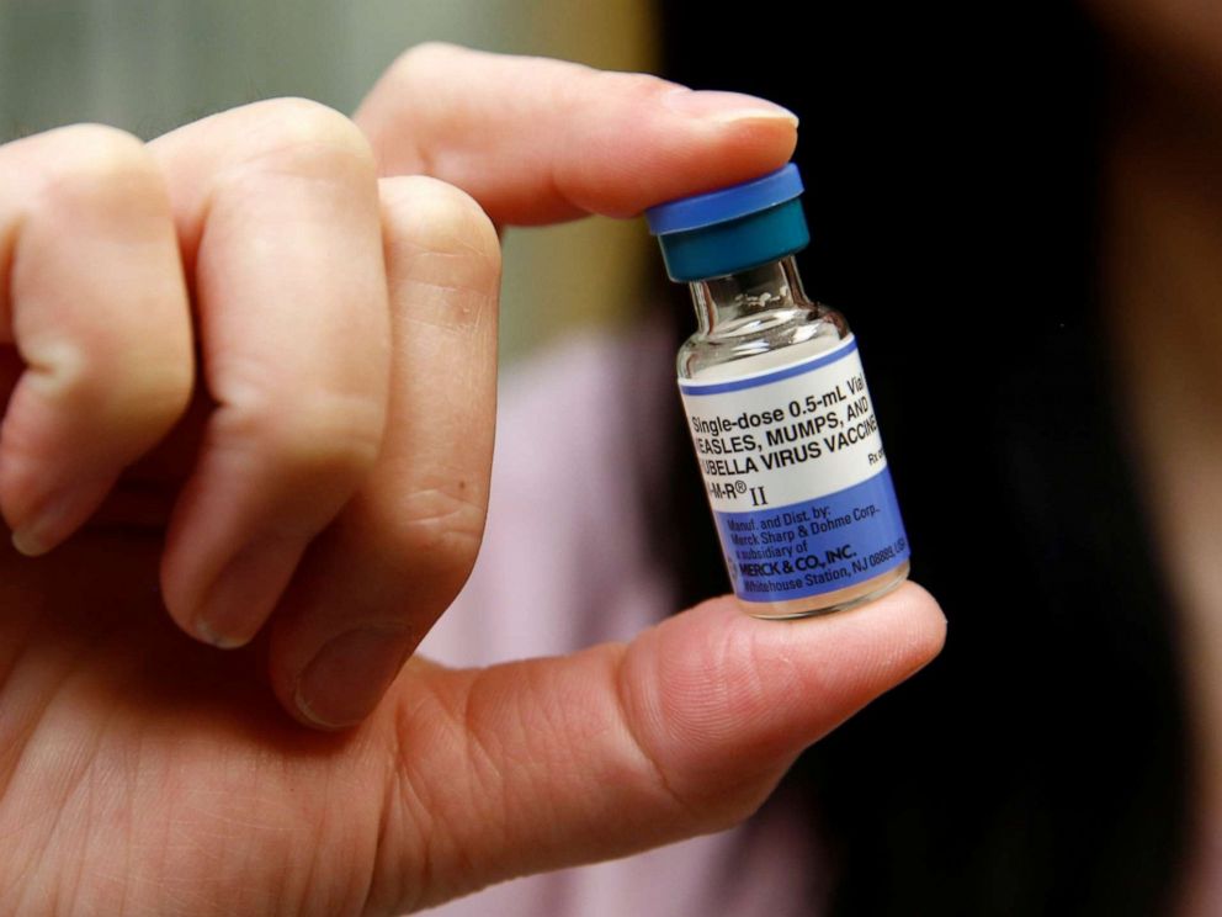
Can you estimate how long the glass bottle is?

My estimate is 40 millimeters.

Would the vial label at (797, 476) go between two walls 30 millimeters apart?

yes

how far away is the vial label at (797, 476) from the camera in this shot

I'd estimate 155 millimeters.

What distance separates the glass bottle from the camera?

Maybe 153 millimeters.

